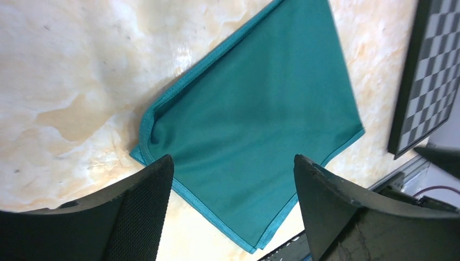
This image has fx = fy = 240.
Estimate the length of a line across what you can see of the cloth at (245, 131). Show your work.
True size ≈ 25.2 cm
Edges: (186, 200), (335, 30)
Size in the image = √((335 - 186)² + (200 - 30)²) = 226 px
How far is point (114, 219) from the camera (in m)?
0.076
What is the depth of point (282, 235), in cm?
34.9
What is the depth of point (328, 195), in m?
0.094
